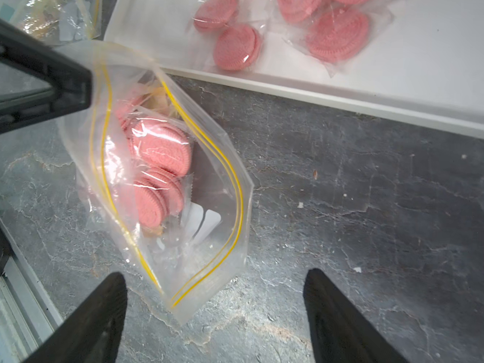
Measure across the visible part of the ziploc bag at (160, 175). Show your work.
Real span ≈ 18.5 cm
Edges: (68, 44), (232, 277)
Span in the image = √((232 - 68)² + (277 - 44)²) = 285 px
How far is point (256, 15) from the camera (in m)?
0.239
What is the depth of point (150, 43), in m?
0.298
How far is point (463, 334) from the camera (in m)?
0.139
